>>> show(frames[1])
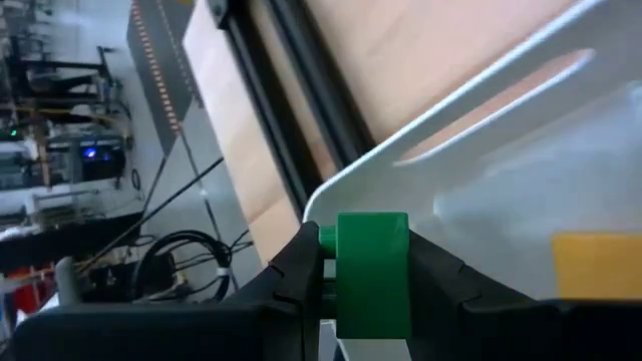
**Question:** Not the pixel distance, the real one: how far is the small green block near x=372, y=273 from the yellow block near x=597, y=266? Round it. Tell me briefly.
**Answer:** Roughly 0.1 meters in a straight line.

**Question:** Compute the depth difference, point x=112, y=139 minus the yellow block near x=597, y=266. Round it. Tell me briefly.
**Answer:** Point x=112, y=139 is farther by 3.6 meters.

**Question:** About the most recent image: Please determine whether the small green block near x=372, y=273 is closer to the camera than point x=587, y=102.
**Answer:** Yes.

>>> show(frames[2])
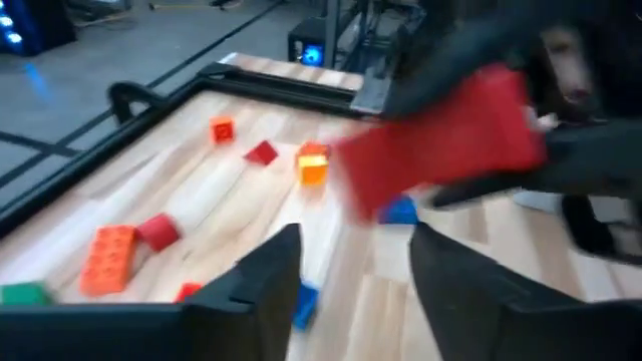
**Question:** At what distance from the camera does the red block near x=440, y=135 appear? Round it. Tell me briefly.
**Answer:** I'd estimate 0.1 meters.

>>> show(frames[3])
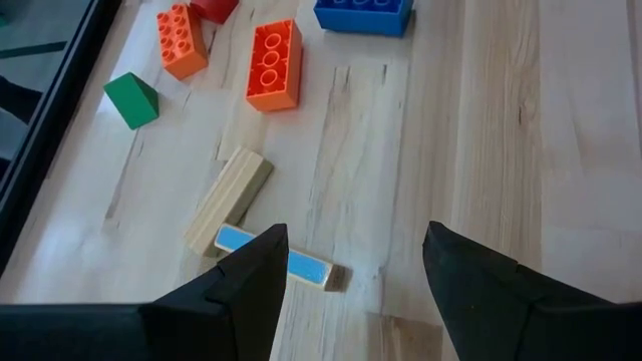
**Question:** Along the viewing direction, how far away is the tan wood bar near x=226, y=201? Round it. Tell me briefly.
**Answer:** 0.2 meters, roughly.

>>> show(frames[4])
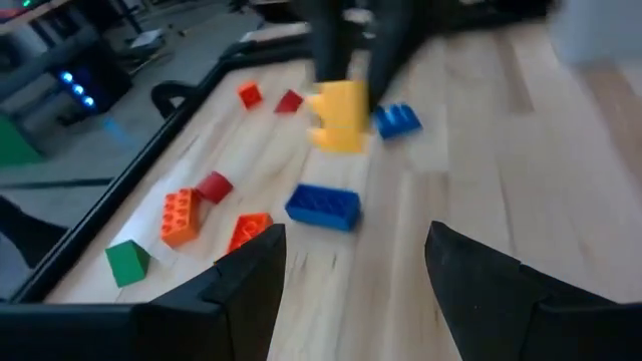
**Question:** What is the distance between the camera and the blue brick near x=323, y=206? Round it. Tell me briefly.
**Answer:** Depth: 0.3 meters.

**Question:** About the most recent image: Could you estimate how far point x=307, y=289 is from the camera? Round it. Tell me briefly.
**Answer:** Roughly 0.3 meters from the viewpoint.

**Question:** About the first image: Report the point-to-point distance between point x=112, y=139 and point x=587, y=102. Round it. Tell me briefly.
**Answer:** It's about 4.4 meters.

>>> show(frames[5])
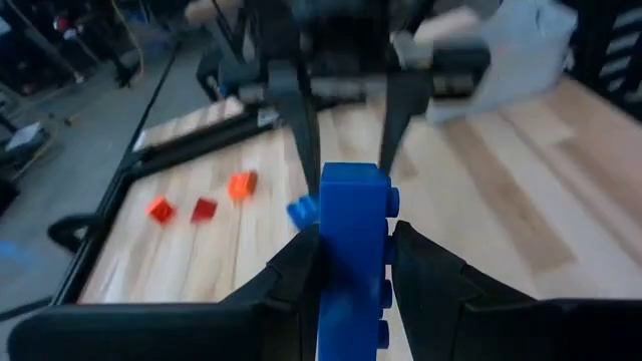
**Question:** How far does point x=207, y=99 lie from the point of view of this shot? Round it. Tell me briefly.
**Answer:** 3.1 meters, roughly.

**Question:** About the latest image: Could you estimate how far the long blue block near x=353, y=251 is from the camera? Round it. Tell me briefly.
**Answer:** About 0.1 meters from the camera.

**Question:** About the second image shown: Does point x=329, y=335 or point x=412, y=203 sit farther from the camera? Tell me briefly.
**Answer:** Probably point x=412, y=203.

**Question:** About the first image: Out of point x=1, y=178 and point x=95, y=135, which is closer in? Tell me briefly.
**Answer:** Closer: point x=1, y=178

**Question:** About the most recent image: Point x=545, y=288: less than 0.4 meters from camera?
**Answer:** Yes.

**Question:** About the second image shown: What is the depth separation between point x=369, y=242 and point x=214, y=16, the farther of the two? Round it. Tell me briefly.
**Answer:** It's 3.7 meters deeper.

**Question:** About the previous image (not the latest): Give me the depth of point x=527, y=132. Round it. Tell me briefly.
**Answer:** Its depth is about 0.3 meters.

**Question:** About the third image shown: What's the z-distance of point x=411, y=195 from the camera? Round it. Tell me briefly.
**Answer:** 0.2 meters, roughly.

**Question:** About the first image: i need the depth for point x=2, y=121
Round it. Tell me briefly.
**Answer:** It's about 3.1 meters away.

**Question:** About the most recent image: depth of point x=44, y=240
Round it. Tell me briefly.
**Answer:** That's 2.4 meters.

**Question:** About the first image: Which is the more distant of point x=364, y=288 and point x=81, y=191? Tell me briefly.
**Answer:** Looks like point x=81, y=191.

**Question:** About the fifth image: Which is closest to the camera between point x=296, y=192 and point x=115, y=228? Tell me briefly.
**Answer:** Point x=296, y=192, I think.

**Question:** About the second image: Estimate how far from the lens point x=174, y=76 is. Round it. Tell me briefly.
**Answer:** 2.7 meters from the camera.

